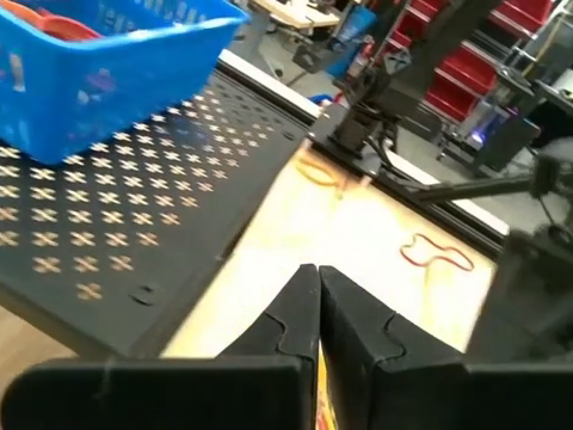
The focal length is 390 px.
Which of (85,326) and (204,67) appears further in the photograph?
(204,67)

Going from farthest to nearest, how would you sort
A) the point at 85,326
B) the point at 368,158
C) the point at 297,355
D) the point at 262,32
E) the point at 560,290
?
the point at 262,32 > the point at 368,158 > the point at 560,290 > the point at 85,326 > the point at 297,355

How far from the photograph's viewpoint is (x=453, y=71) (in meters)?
3.748

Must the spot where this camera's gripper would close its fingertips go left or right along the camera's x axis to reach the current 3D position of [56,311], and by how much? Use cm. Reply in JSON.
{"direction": "left", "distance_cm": 7.7}

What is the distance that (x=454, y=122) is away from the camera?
386.5cm

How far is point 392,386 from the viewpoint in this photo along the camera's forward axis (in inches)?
2.04

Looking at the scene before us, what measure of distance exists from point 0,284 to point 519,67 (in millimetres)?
4384

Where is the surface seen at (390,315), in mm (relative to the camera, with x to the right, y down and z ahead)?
(20, 19, 72)

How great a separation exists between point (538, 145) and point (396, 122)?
3783mm

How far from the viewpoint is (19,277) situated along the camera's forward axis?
11.4 centimetres

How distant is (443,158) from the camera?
3.710 metres

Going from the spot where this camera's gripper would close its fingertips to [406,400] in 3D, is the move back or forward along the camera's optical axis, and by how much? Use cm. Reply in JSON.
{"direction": "back", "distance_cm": 6.2}

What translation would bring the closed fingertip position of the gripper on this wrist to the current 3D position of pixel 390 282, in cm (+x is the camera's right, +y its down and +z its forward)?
(10.9, 5.7, 33.0)

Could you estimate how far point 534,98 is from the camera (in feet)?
10.790

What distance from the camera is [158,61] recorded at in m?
0.161

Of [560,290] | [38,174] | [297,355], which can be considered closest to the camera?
[297,355]

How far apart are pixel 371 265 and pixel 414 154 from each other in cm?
323.4

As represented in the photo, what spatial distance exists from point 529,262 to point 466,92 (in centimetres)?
406.8

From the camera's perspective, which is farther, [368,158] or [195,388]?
[368,158]

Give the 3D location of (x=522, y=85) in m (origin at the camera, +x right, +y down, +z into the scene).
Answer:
(2.034, -1.117, 3.330)

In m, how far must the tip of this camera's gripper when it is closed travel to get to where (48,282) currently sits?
0.083

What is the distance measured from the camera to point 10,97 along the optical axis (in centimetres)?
12.9

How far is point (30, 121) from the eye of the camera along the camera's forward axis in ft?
0.440

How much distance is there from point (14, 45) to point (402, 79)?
0.497m

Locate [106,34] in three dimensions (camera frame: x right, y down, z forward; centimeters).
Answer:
(-11.6, -11.7, 24.7)

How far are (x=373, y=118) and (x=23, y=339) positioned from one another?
0.500 metres
